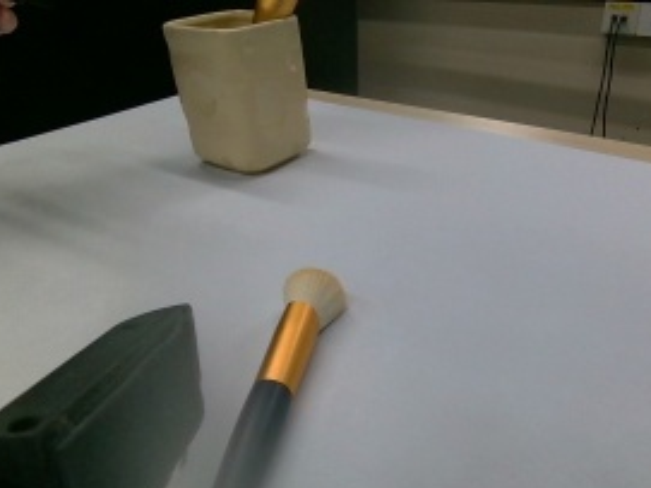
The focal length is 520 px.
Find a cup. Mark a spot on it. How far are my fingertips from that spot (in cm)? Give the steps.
Where the fingertips would meet: pixel (444, 318), depth: about 11.2 cm
Cup: pixel (241, 92), depth: about 37.9 cm
Ahead = object depth - fingertip depth = 37.9 - 11.2 = 26.7 cm
Right of the fingertips: about -12.6 cm
Down from the fingertips: about -14.9 cm
Total distance = sqrt(ahead^2 + right^2 + down^2) = sqrt(26.7^2 + (-12.6)^2 + (-14.9)^2) = 33.1 cm
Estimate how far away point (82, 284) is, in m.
0.297
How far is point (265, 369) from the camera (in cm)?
21.4
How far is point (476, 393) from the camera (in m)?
0.221
